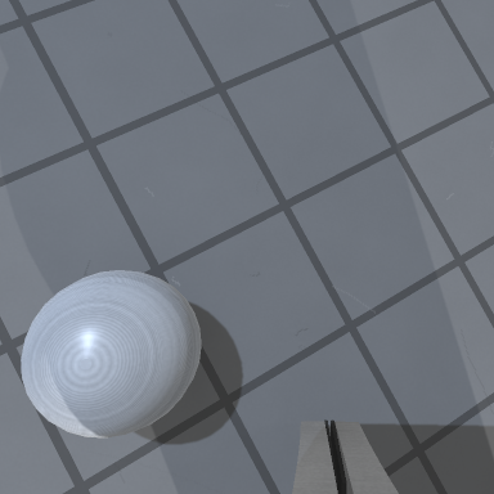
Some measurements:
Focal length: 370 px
What's the spacing between the jaw tips and the point at column 273, row 173?
Options: 13cm | 8cm
Answer: 8cm
hmm, the ball... left of my hand or right?
Options: right | left
Answer: left
Measured only along the gripper's pointing direction, how far away from the fingertips is the point at column 416, row 182?
Options: 1cm | 3cm
Answer: 3cm
What depth does the camera see the ball at?
Options: 12cm | 8cm | 5cm
Answer: 8cm
In which lateral direction, left or right, does the point at column 416, row 182 sit relative to the gripper?
Options: left | right
Answer: right
Is it an upward or downward move in the gripper's image to point at the ball?
Options: up | down
Answer: up
